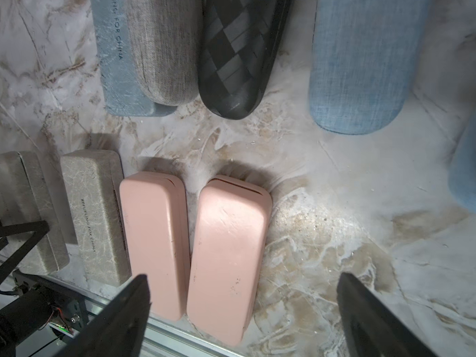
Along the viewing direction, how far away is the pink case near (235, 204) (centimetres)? Roughly 20.1 cm
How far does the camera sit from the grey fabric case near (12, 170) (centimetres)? Roughly 28.3 cm
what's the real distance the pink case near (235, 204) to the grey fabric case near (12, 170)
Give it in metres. Roughly 0.291 m
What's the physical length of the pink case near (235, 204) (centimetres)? Roughly 16.4 cm
